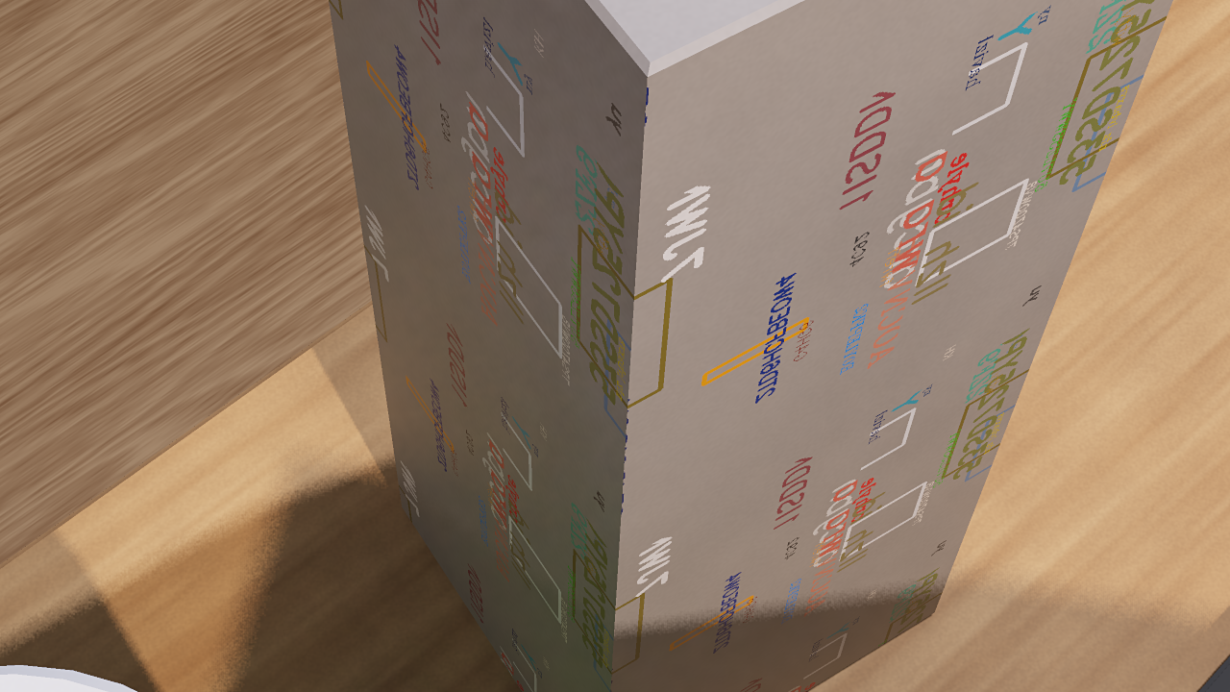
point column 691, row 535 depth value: 286 mm
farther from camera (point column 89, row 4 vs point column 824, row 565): point column 89, row 4
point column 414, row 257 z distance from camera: 298 mm
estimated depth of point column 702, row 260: 223 mm
